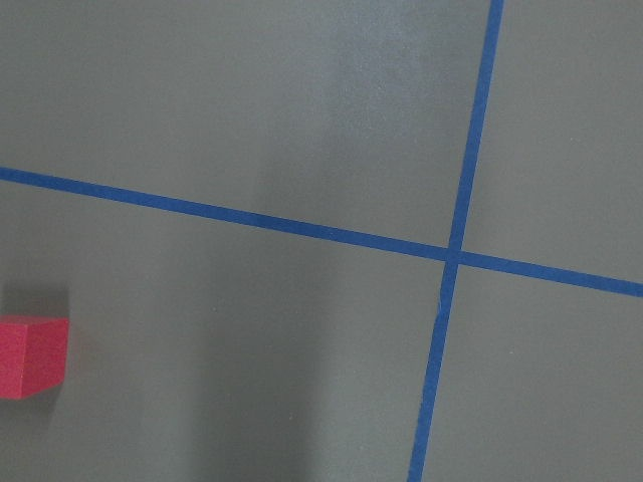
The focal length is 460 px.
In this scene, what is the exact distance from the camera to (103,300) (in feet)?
1.181

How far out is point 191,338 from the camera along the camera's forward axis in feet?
1.170

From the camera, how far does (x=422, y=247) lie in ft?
1.167

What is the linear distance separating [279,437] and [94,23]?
35.8cm

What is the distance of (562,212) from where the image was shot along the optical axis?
355 mm

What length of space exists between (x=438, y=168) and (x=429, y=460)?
222mm

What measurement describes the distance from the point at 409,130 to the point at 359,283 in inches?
4.95

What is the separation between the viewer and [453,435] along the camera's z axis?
13.69 inches

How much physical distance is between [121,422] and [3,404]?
9.4 centimetres

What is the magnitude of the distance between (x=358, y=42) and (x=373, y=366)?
9.94 inches

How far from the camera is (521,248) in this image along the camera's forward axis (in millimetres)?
354

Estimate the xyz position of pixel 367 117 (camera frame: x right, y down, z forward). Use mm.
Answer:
(36, -95, 362)

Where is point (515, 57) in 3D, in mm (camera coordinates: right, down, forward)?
(152, -142, 362)

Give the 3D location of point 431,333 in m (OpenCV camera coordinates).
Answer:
(0.083, 0.072, 0.352)

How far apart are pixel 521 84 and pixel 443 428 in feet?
0.888

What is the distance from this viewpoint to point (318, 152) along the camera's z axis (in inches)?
14.25

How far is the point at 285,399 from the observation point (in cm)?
35.2

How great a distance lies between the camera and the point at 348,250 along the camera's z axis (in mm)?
358
